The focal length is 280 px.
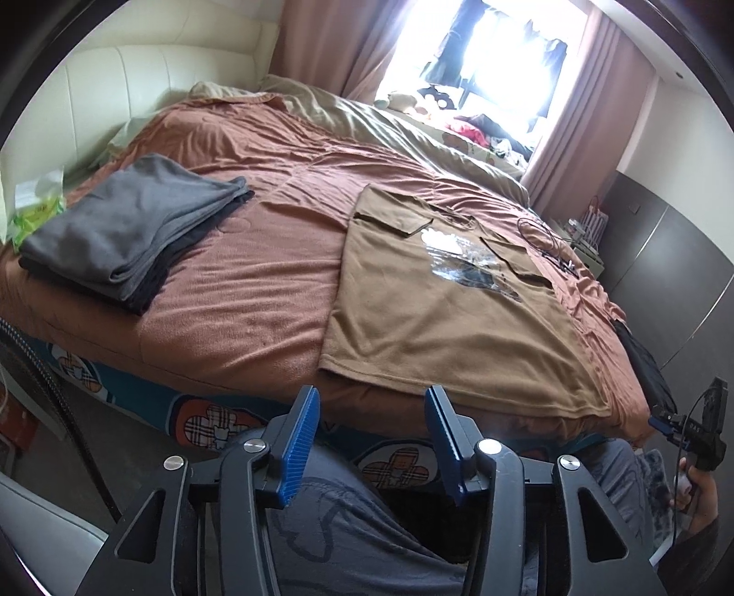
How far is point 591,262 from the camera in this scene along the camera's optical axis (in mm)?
1494

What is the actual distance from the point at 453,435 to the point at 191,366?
0.243 metres

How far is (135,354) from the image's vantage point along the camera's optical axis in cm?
21.3

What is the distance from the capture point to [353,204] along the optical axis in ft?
1.950

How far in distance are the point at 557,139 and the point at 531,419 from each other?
6.493ft

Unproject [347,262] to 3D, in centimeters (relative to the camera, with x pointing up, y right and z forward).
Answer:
(7.7, -2.8, 38.4)

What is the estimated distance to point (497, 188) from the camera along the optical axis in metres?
1.236

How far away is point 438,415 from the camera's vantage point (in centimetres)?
9.4

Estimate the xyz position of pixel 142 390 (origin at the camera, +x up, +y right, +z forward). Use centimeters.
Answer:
(-9.5, -29.9, 27.7)

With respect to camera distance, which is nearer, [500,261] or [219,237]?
[219,237]

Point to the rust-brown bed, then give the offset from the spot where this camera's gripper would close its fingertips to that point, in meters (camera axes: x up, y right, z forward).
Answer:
[257, 292], offset (0.064, -0.126, 0.173)

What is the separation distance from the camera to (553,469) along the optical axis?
0.063 meters

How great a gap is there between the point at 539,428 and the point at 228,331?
40.3 centimetres

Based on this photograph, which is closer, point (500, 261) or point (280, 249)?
point (280, 249)

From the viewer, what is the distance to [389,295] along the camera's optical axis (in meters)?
0.376

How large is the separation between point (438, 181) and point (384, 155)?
0.730 feet

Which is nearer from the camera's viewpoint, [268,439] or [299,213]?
[268,439]

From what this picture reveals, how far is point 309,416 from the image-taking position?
9.8cm
